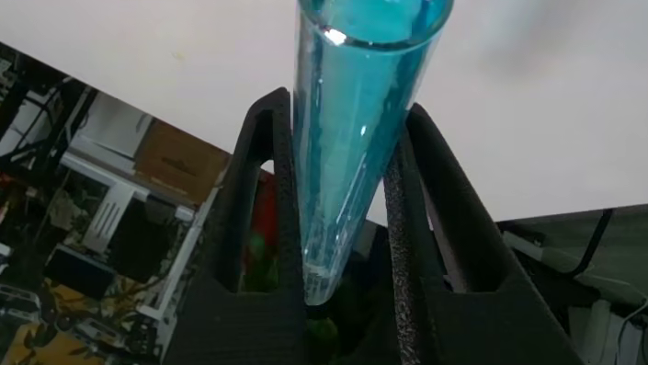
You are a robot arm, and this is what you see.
depth from camera for point [82, 98]
(in feet) Number only. 8
Give the depth of point [57, 213] relative to the camera. (in feet) Number only. 9
Depth order question: does point [126, 237] come after point [222, 88] going away from the camera? (yes/no) yes
Tell me the distance from the viewpoint to point [99, 221]. (in feet) Number only. 9
Of the two, point [0, 73] and point [642, 50], which is closest to the camera? point [642, 50]
Say how far point [0, 73] is from point [222, 88]. (in feet) Number only. 9
